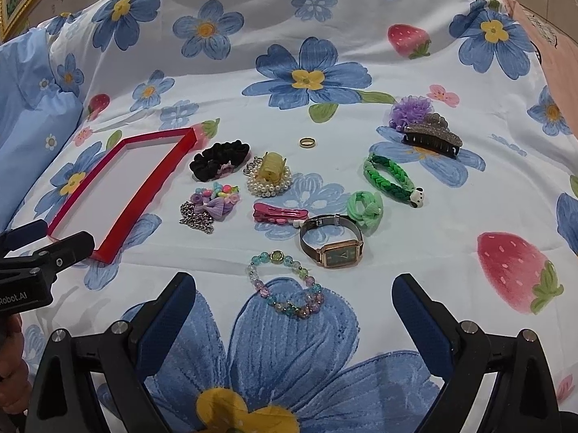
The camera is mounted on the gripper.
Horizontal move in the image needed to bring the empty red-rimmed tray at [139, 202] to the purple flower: right.
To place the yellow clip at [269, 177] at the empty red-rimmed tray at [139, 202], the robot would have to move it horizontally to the left in the image.
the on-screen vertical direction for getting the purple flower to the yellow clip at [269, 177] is down
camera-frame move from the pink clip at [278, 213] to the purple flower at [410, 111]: 21 cm right, 16 cm up and 9 cm forward
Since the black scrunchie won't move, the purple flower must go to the left in the image to meet it.
